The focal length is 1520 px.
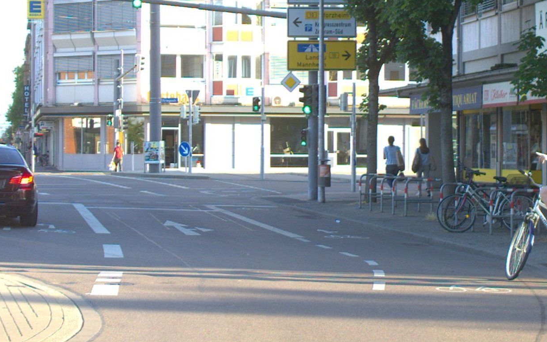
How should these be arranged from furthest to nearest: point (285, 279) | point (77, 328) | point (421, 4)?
point (421, 4) > point (285, 279) > point (77, 328)

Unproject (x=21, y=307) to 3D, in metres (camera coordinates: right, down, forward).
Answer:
(-2.11, 1.14, 12.72)

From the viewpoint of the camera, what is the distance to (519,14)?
40.6 m

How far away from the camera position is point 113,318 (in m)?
12.4

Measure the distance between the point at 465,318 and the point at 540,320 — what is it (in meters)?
0.64

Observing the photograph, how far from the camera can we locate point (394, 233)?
28352 millimetres

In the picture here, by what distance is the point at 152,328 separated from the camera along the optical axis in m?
11.8

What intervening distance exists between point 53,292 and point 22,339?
3647 mm

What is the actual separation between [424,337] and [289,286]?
420 centimetres

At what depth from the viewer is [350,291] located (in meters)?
15.4

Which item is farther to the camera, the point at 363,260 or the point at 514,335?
the point at 363,260

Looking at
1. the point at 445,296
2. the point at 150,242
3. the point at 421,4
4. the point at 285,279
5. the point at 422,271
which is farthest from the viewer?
the point at 421,4

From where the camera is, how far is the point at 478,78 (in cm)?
3794

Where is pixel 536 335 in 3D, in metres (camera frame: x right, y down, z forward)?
(2.04, 1.27, 11.88)

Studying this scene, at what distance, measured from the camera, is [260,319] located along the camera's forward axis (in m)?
12.6

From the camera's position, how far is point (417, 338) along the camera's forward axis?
38.4ft

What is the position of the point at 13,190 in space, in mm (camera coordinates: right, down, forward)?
(-4438, 322, 25936)

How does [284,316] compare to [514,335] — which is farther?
[284,316]

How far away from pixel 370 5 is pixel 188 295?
2434 centimetres

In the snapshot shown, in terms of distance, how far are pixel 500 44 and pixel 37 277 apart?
28138 millimetres

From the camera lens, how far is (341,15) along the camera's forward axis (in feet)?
139

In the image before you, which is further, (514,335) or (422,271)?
(422,271)

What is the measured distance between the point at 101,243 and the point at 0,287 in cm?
852
